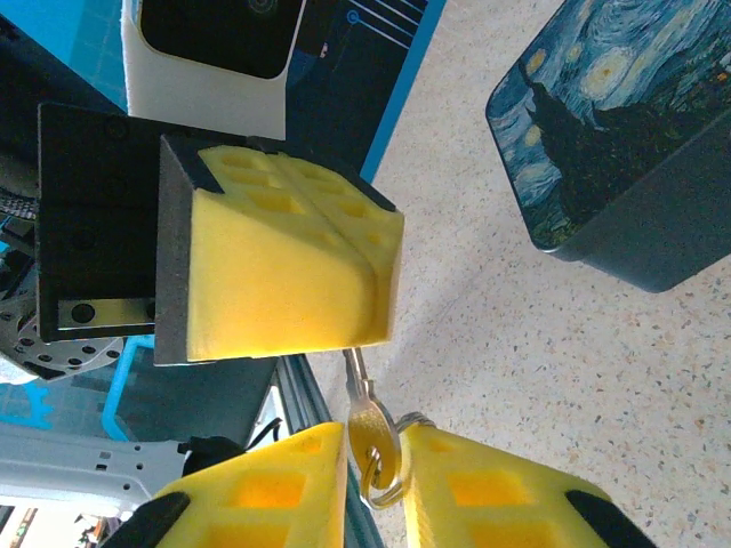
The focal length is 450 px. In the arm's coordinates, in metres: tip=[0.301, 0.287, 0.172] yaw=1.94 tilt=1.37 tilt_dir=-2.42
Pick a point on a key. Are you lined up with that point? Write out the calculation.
Key: pixel (367, 425)
Going straight down, the gripper lands at: (373, 444)
Gap right in the image ≈ 0.006 m
Gap up in the image ≈ 0.001 m
Image right, in the arm's axes = (cos(yaw), sin(yaw)) = (cos(1.94), sin(1.94)) = (-0.361, 0.933)
Image up, in the arm's axes = (-sin(yaw), cos(yaw)) = (-0.933, -0.361)
Move = gap right × image right + gap up × image up = 0.006 × (-0.361, 0.933) + 0.001 × (-0.933, -0.361) = (-0.003, 0.005) m
Target = tip + move = (0.301, 0.287) + (-0.003, 0.005) = (0.298, 0.292) m
Length of the move = √((-0.003)² + 0.005²) = 0.006 m
Lined up (within 0.02 m)? 0.006 < 0.02, so yes
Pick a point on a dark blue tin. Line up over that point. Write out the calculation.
Dark blue tin: pixel (605, 148)
Going straight down, the gripper lands at: (373, 444)
Gap right in the image ≈ 0.041 m
Gap up in the image ≈ 0.119 m
Image right, in the arm's axes = (cos(yaw), sin(yaw)) = (cos(1.94), sin(1.94)) = (-0.361, 0.933)
Image up, in the arm's axes = (-sin(yaw), cos(yaw)) = (-0.933, -0.361)
Move = gap right × image right + gap up × image up = 0.041 × (-0.361, 0.933) + 0.119 × (-0.933, -0.361) = (-0.126, -0.005) m
Target = tip + move = (0.301, 0.287) + (-0.126, -0.005) = (0.175, 0.282) m
Length of the move = √((-0.126)² + (-0.005)²) = 0.126 m
Lined up already (within 0.02 m)? 0.126 ≥ 0.02, so no
